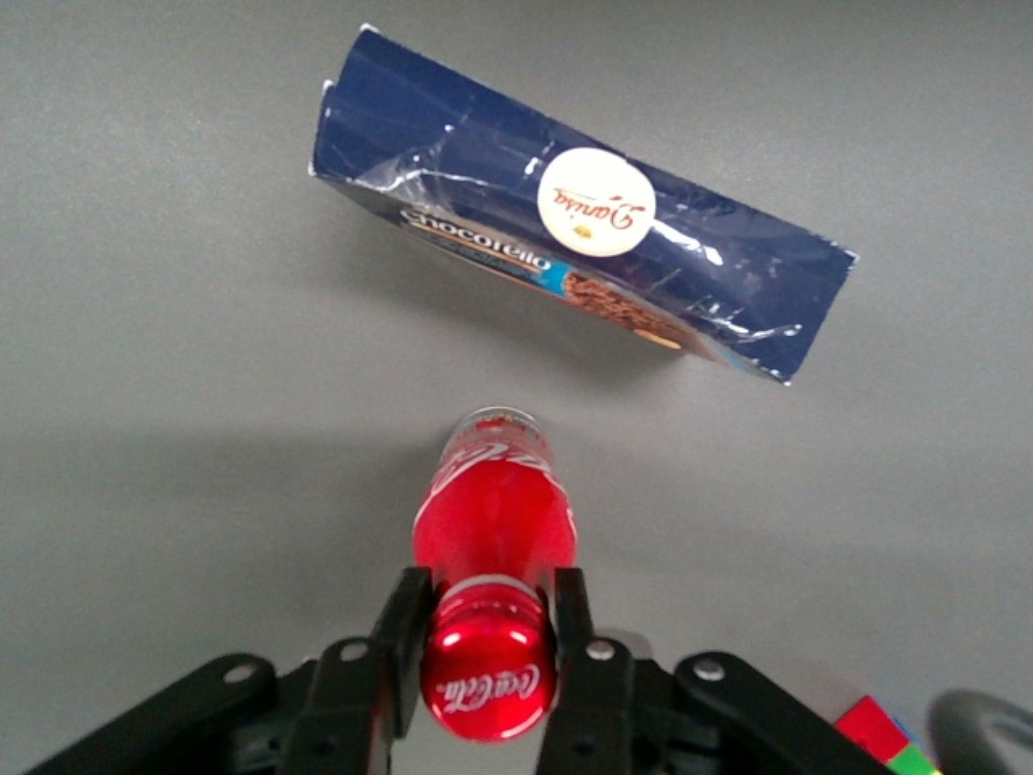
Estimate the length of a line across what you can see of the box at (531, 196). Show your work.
True size ≈ 15.2 cm
Endpoints: (323, 99), (817, 329)
Apparent size = √((817 − 323)² + (329 − 99)²) = 545 px
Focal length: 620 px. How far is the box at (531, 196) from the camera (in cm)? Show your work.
Distance = focal length × true size / apparent size = 620 × 15.2 / 545 = 17.3 cm
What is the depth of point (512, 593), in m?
0.134
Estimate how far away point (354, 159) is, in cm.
17.0
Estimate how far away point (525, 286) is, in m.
0.294
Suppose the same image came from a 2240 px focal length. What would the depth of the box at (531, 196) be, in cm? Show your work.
Distance = focal length × true size / apparent size = 2240 × 15.2 / 545 = 62.5 cm
